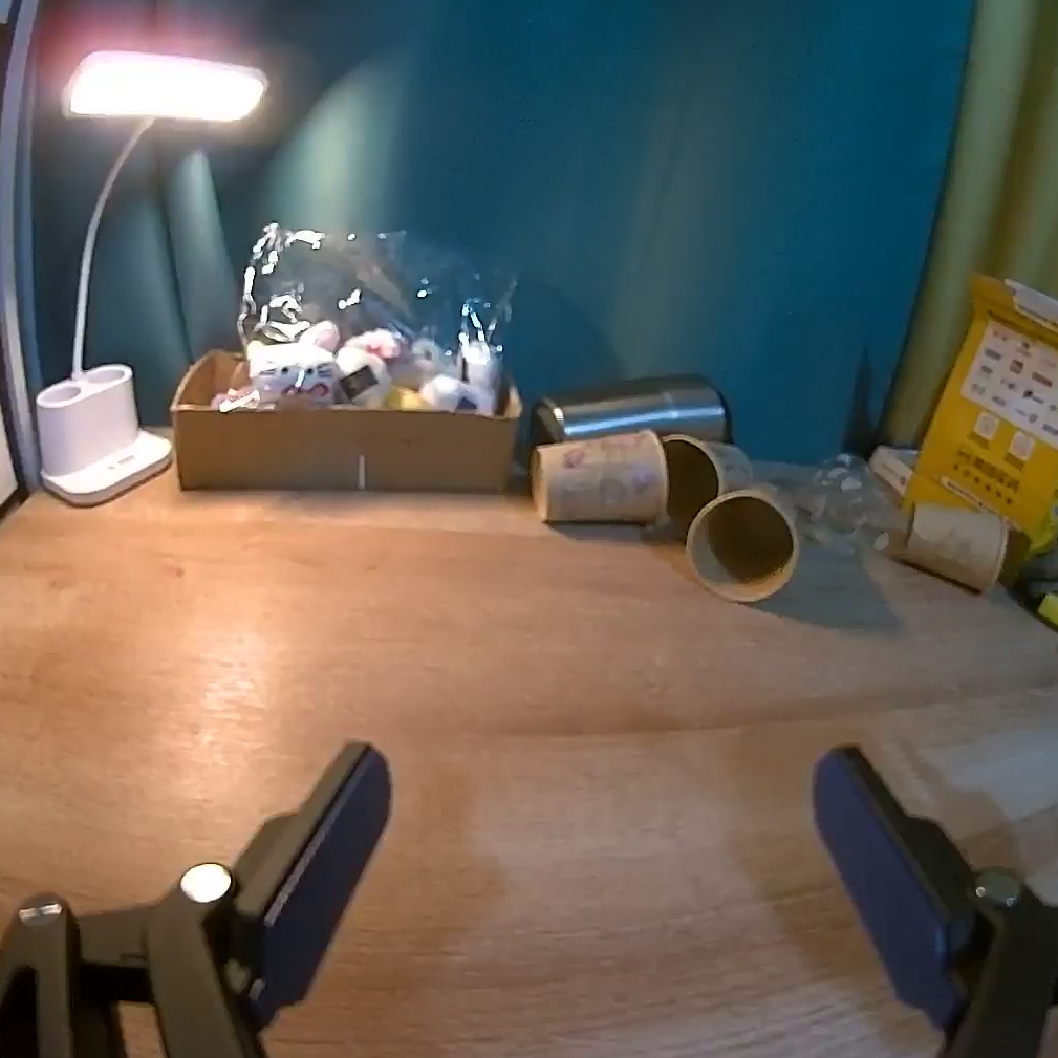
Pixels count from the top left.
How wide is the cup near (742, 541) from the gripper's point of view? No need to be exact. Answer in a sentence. Width-wise, the cup near (742, 541) comes in at 8 cm.
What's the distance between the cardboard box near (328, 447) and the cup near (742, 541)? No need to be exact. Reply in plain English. Straight-line distance, the cardboard box near (328, 447) to the cup near (742, 541): 30 cm.
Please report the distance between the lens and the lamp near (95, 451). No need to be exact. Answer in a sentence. The lamp near (95, 451) is at a depth of 38 cm.
